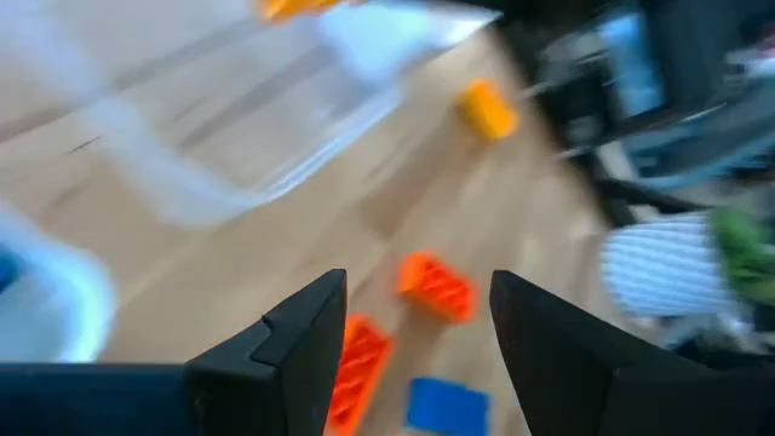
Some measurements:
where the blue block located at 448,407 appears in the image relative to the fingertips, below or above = Below
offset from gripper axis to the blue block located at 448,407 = 30 millimetres to the right and 156 millimetres down
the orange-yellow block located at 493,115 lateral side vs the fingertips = Right
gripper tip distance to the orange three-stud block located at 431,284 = 185 millimetres
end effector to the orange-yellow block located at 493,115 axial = 342 millimetres
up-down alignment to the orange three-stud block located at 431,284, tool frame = 87 millimetres down
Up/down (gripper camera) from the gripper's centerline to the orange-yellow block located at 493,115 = Up
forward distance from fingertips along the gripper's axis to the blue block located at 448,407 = 113 millimetres
